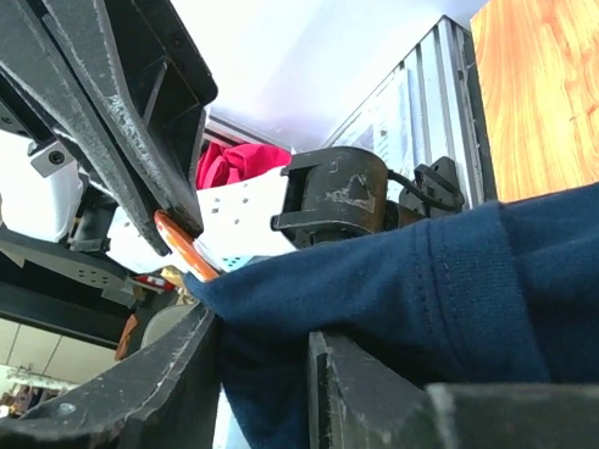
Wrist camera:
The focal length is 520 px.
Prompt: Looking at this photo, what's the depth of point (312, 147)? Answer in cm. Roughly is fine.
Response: 80

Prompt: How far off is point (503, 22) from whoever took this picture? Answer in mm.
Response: 508

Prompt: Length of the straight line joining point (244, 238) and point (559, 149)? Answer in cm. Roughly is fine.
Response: 24

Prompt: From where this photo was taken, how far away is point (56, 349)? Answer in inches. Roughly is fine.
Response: 153

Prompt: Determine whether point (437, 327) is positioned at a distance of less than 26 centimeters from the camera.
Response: yes

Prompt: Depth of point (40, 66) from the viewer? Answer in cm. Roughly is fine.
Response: 15

